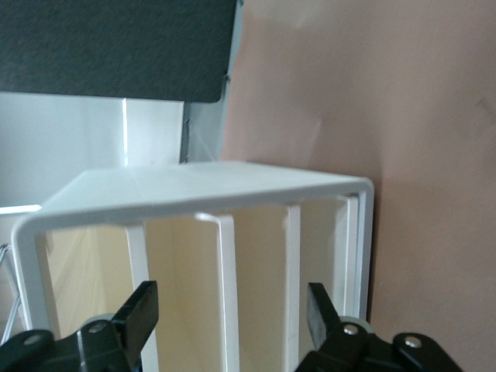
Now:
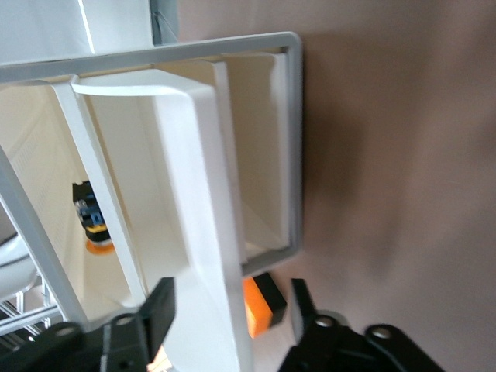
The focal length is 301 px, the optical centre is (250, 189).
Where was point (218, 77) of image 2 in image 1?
[291, 220]
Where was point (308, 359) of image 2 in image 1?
on the gripper
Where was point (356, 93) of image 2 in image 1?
[449, 251]
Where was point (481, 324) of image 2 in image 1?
out of view
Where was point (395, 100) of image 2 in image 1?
out of view
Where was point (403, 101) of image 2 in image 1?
out of view
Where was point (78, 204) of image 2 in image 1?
hidden
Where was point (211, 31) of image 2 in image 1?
[260, 156]
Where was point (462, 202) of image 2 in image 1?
out of view
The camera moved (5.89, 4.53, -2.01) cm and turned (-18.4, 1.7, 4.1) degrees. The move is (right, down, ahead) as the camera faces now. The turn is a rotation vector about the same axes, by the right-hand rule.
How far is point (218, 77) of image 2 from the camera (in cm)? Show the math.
Match in image 1: (291, 220)
Lens distortion: small
Corrected for the turn = (291, 220) rotated by (18.4, -1.7, -4.1) degrees = (281, 120)
Disparity in x = 281 − 218 = 63 px
Pixels from centre = 281 − 250 = 31 px
Depth = (focal length × move right − pixels from centre × move ahead) ÷ disparity = (301 × 5.89 − 31 × (-2.01)) ÷ 63 = (1772.89 − (-62.31)) ÷ 63 = 1835.2 ÷ 63 = 29.1 cm
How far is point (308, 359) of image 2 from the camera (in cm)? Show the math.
Match in image 1: it moves with the camera, so can't triangulate
Estimated depth ≈ 8.6 cm
